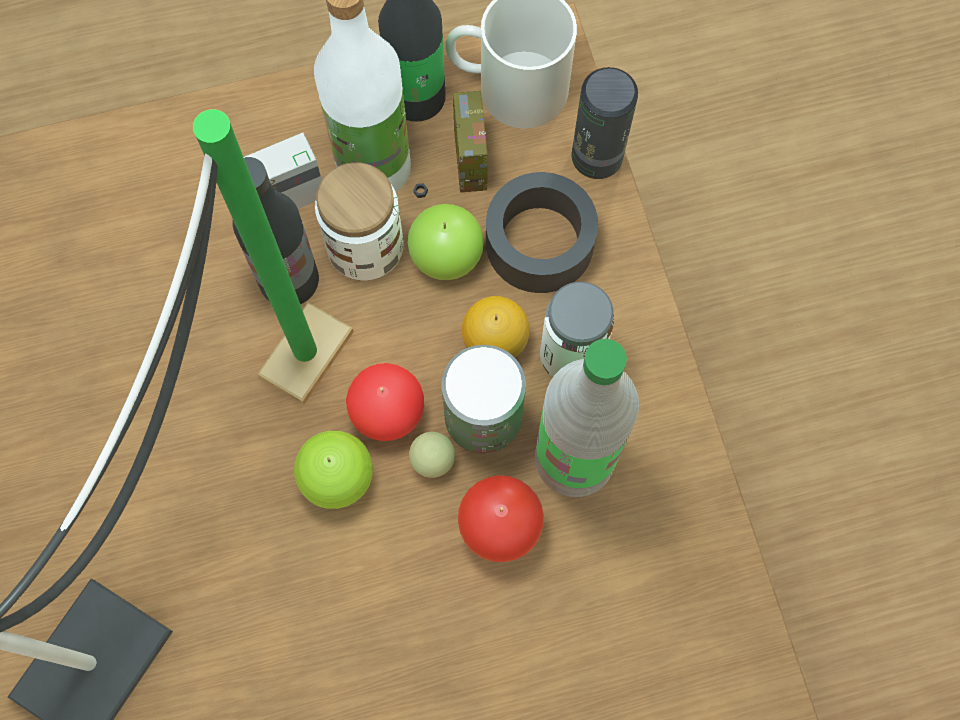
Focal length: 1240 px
The box @ (470,141) is at a depth of 119.3cm.
The photo places the ball @ (432,454) at a depth of 113.4cm.
From where the picture was taken, the jar @ (574,324) is about 108.7cm away.
In the comparison between the point at (403,71) and the point at (769,123), the closer to the camera is the point at (403,71).
Relative to the point at (586,268), the point at (812,147) is further back by 102.9cm.
